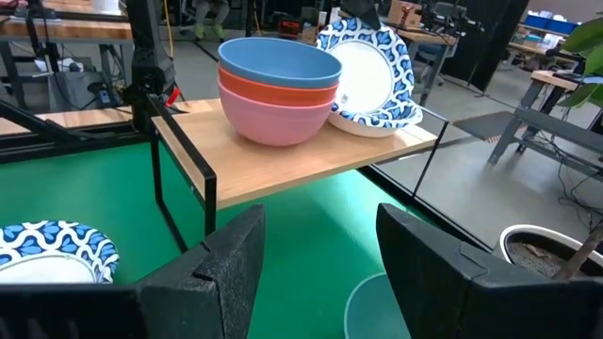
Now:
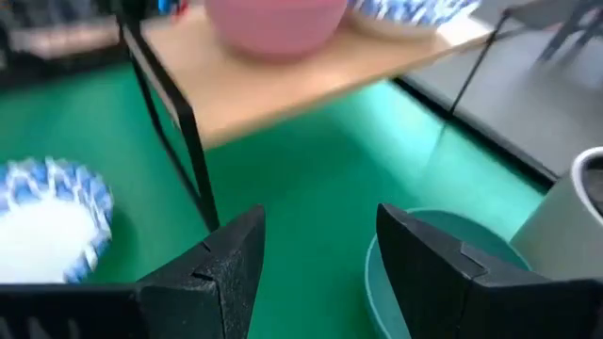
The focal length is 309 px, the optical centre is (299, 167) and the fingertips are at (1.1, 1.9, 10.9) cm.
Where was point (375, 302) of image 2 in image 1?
out of view
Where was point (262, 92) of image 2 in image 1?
[263, 170]
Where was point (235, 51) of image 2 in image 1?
[240, 137]
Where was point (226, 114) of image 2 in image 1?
[237, 184]
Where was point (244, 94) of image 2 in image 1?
[249, 170]
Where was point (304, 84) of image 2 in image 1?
[297, 165]
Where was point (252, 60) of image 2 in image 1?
[254, 146]
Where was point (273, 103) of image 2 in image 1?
[274, 178]
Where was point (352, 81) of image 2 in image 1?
[336, 165]
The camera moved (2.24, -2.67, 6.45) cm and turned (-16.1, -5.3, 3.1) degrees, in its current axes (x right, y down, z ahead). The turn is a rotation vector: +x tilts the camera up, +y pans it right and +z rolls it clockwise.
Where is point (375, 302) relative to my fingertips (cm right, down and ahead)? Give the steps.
Match in image 1: out of view, so can't triangulate
Depth by eye ~ 29.3 cm
Right of the camera = (x - centre x) * depth / focal length = (375 - 299) * 29.3 / 309 = 7.2 cm
Down from the camera = (y - centre y) * depth / focal length = (302 - 167) * 29.3 / 309 = 12.8 cm
Offset = (right, down, depth) - fingertips = (7.2, 12.8, 29.3) - (1.1, 1.9, 10.9) = (6.1, 10.9, 18.4) cm
Would closing now pinch that exact spot? no
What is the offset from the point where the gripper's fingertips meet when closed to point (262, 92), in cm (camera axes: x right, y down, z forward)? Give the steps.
Match in image 1: (263, 170)
Lens distortion: small
With the camera's turn undone = (263, 170) rotated by (16.1, 5.3, -3.1) degrees = (289, 83)
Disparity in x = 289 - 262 = 27 px
Pixels from centre = 289 - 299 = -10 px
Depth = (focal length * move right - pixels from centre * move ahead) / disparity = (309 * 2.24 - (-10) * 6.45) / 27 = (692.16 - (-64.5)) / 27 = 756.66 / 27 = 28.0 cm
Right of the camera = (x - centre x) * depth / focal length = (262 - 299) * 28.0 / 309 = -3.4 cm
Down from the camera = (y - centre y) * depth / focal length = (92 - 167) * 28.0 / 309 = -6.8 cm
Offset = (right, down, depth) - fingertips = (-3.4, -6.8, 28.0) - (1.1, 1.9, 10.9) = (-4.5, -8.7, 17.1) cm
Would closing now pinch that exact spot? no
